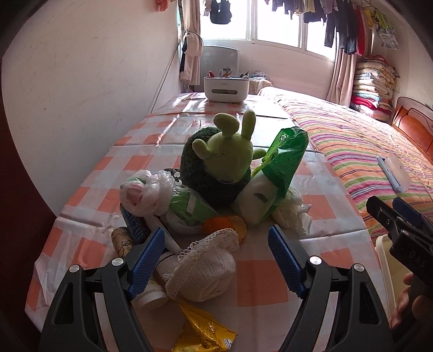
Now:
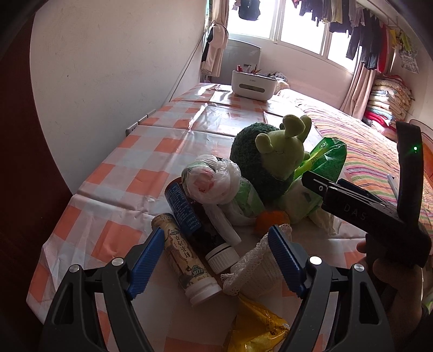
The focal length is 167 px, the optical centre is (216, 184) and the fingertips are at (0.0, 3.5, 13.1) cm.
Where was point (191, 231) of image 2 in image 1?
[138, 241]
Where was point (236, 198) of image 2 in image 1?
[172, 208]
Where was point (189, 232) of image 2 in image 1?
[138, 243]
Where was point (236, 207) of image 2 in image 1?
[173, 216]
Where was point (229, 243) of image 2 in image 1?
[172, 251]
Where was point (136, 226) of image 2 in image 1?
[103, 241]
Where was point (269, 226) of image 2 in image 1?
[212, 232]
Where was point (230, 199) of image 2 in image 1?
[164, 209]
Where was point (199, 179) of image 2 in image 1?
[129, 194]
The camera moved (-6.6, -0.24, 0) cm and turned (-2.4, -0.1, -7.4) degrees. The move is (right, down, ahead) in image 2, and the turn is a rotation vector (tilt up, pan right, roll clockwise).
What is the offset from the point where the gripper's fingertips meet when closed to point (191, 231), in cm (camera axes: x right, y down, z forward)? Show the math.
In image 1: (138, 241)
Lens distortion: too large to triangulate
Depth by eye ~ 15.8 cm
Right of the camera ~ -2.5 cm
Down from the camera ~ 4.6 cm
From the fingertips = (right, down, depth) - fingertips = (-2.5, 4.6, 15.8) - (0.0, 3.5, 13.1) = (-2.5, 1.1, 2.7) cm
If I closed now, would that point be between the fingertips? no
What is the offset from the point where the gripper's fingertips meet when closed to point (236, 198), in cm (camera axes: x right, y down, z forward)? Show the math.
In image 1: (172, 208)
Lens distortion: small
Corrected for the turn = (172, 208) rotated by (2.4, 0.1, 7.4) degrees = (170, 195)
Shift in x = 170 - 236 = -66 px
Pixels from centre = 170 - 216 = -46 px
Depth = (focal length * move right - pixels from centre * move ahead) / shift = (167 * (-6.6) - (-46) * 0) / (-66) = (-1102.2 - 0) / (-66) = -1102.2 / (-66) = 16.7 cm
Right of the camera = (x - centre x) * depth / focal length = (236 - 216) * 16.7 / 167 = 2.0 cm
Down from the camera = (y - centre y) * depth / focal length = (198 - 184) * 16.7 / 167 = 1.4 cm
From the fingertips = (right, down, depth) - fingertips = (2.0, 1.4, 16.7) - (0.0, 3.5, 13.1) = (2.0, -2.1, 3.6) cm
If I closed now, would that point be between the fingertips? no
